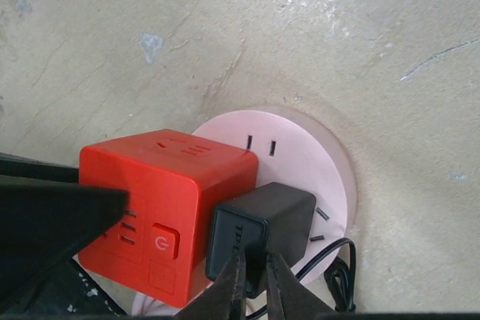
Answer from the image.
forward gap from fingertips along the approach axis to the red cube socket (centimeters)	2
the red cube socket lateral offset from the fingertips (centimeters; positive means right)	-3
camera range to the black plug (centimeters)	14
